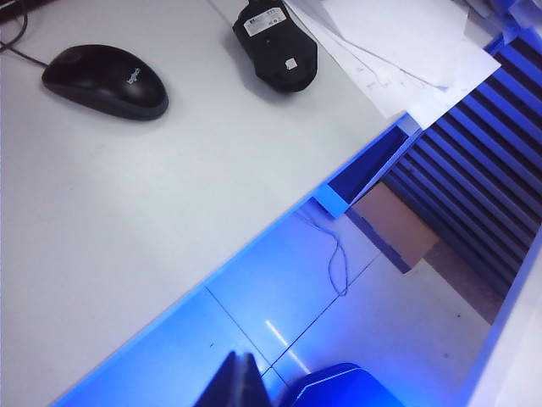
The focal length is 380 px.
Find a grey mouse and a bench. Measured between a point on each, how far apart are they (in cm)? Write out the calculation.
Grey mouse: pixel (106, 78), depth ≈ 33.6 cm
Bench: pixel (153, 246), depth ≈ 31.4 cm
Offset in the image plane ≈ 15.2 cm
Depth offset = 33.6 - 31.4 = 2.2 cm
Straight-line distance = √(offset in the image plane² + depth offset²) = √(15.2² + 2.2²) = 15.4 cm
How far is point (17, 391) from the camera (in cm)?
25.0
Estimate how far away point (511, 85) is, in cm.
89.1
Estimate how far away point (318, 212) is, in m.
1.255
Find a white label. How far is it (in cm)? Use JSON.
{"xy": [267, 15], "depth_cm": 40.8}
